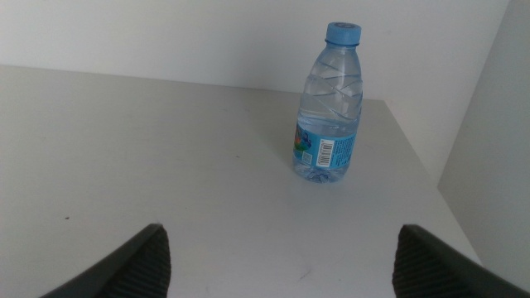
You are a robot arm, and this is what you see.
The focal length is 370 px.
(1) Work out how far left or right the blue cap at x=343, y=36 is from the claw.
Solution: 6.5 cm right
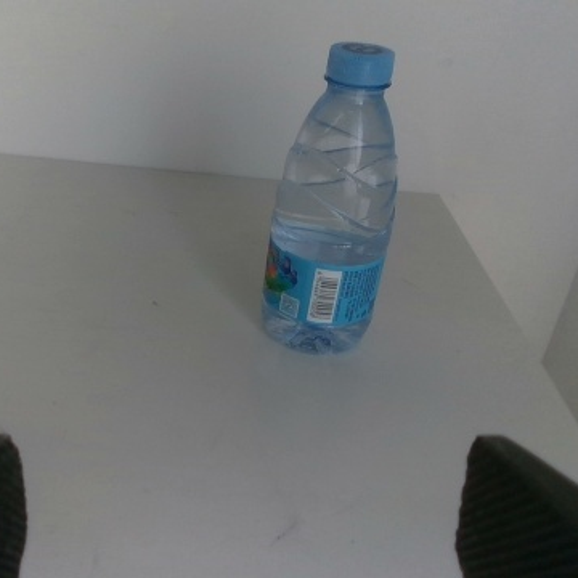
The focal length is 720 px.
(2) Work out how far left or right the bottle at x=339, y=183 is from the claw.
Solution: 5.9 cm right
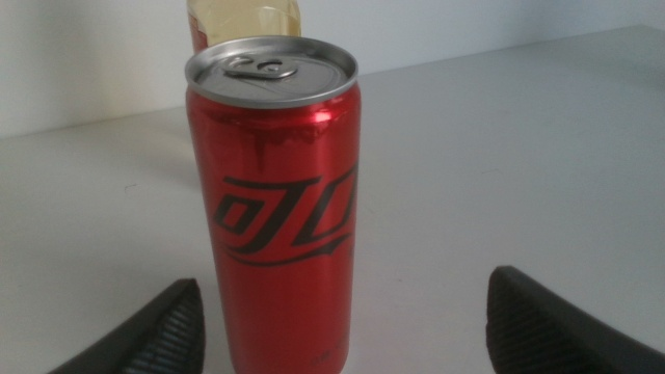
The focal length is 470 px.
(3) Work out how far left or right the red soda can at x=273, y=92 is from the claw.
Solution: 2.0 cm left
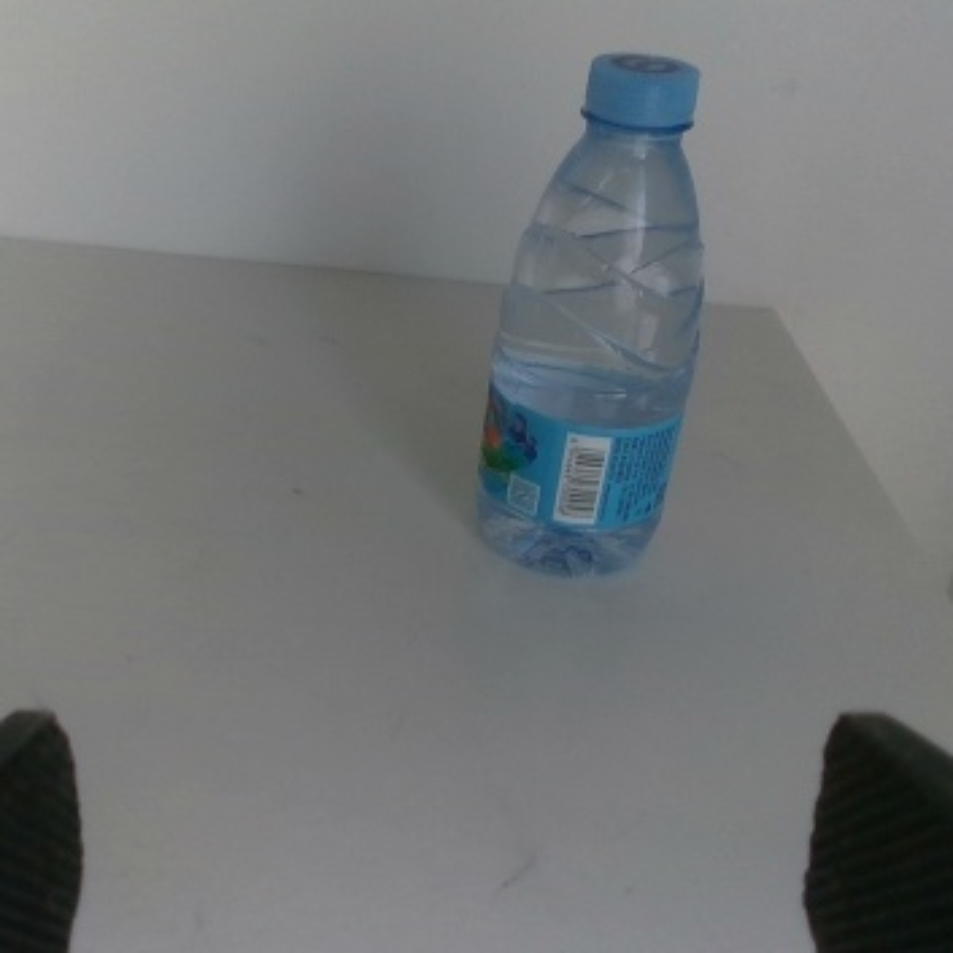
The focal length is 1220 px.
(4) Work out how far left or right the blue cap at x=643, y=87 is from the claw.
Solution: 6.4 cm right
